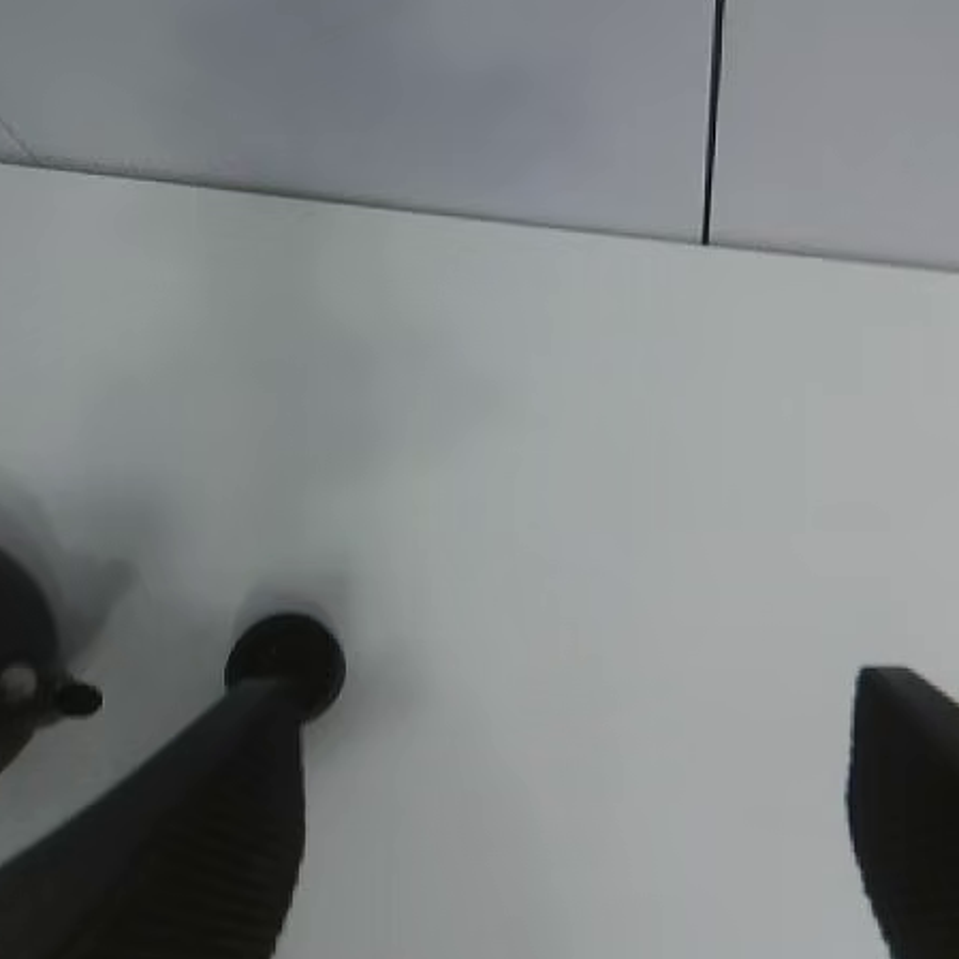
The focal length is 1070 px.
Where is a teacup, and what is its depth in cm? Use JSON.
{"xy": [287, 654], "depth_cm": 48.1}
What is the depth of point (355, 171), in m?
0.543
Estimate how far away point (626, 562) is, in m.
0.509
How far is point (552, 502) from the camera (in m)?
0.521
